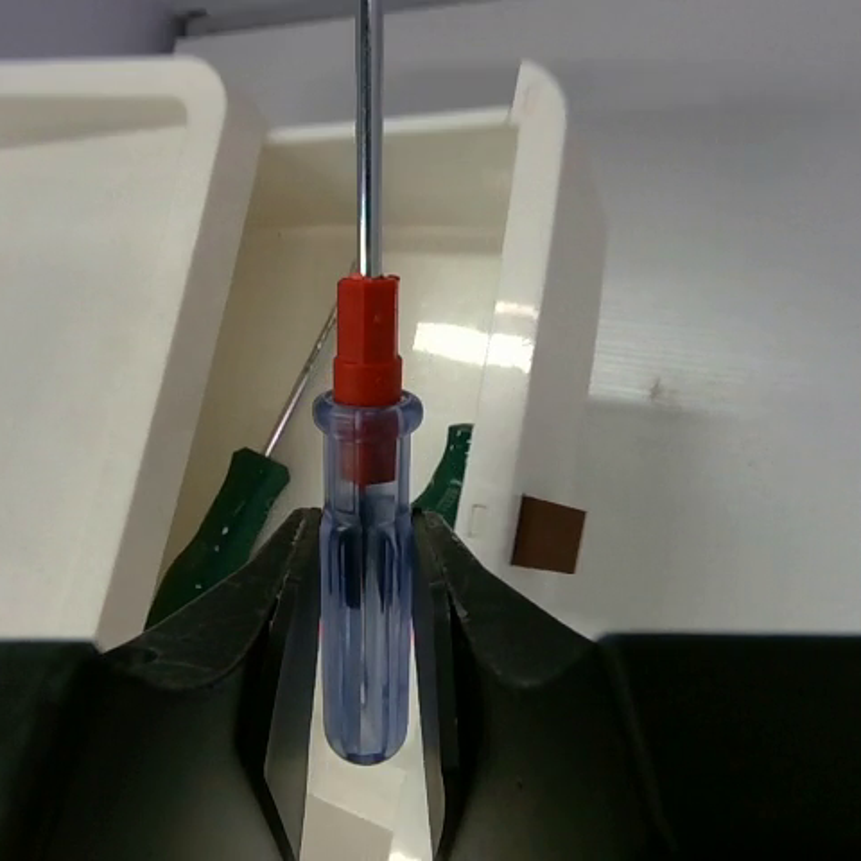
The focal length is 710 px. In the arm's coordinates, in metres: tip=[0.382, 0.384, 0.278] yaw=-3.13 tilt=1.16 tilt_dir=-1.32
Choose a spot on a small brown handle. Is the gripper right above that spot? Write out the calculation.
Small brown handle: at (549, 531)
Where the gripper would land: (615, 572)
Error right in the picture ≈ 0.018 m (measured in the arm's xy plane; from this camera angle, the point appears left of the landing spot)
Error up in the picture ≈ 0.004 m
Picture right, in the arm's axes = (cos(yaw), sin(yaw)) = (cos(-3.13), sin(-3.13)) = (-1.000, -0.012)
Picture up, in the arm's axes = (-sin(yaw), cos(yaw)) = (0.012, -1.000)
Move = error right × picture right + error up × picture up = 0.018 × (-1.000, -0.012) + 0.004 × (0.012, -1.000) = (-0.018, -0.004) m
Target = tip + move = (0.382, 0.384) + (-0.018, -0.004) = (0.364, 0.380) m
Length of the move = √((-0.018)² + (-0.004)²) = 0.018 m
Lined up (within 0.02 m)? 0.018 < 0.02, so yes
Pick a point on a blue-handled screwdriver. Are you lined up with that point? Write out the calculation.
Blue-handled screwdriver: at (368, 384)
Where the gripper would land: (615, 572)
Error right in the picture ≈ 0.015 m (measured in the arm's xy plane; from this camera angle, the point appears left of the landing spot)
Error up in the picture ≈ 0.022 m
Picture right, in the arm's axes = (cos(yaw), sin(yaw)) = (cos(-3.13), sin(-3.13)) = (-1.000, -0.012)
Picture up, in the arm's axes = (-sin(yaw), cos(yaw)) = (0.012, -1.000)
Move = error right × picture right + error up × picture up = 0.015 × (-1.000, -0.012) + 0.022 × (0.012, -1.000) = (-0.015, -0.022) m
Target = tip + move = (0.382, 0.384) + (-0.015, -0.022) = (0.367, 0.362) m
Length of the move = √((-0.015)² + (-0.022)²) = 0.027 m
Lined up (within 0.02 m)? 0.027 ≥ 0.02, so no
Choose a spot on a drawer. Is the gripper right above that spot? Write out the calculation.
Drawer: at (542, 269)
Where the gripper would land: (615, 572)
Error right in the picture ≈ 0.030 m (measured in the arm's xy plane; from this camera angle, the point appears left of the landing spot)
Error up in the picture ≈ 0.070 m
Picture right, in the arm's axes = (cos(yaw), sin(yaw)) = (cos(-3.13), sin(-3.13)) = (-1.000, -0.012)
Picture up, in the arm's axes = (-sin(yaw), cos(yaw)) = (0.012, -1.000)
Move = error right × picture right + error up × picture up = 0.030 × (-1.000, -0.012) + 0.070 × (0.012, -1.000) = (-0.029, -0.070) m
Target = tip + move = (0.382, 0.384) + (-0.029, -0.070) = (0.353, 0.314) m
Length of the move = √((-0.029)² + (-0.070)²) = 0.076 m
Lined up (within 0.02 m)? 0.076 ≥ 0.02, so no
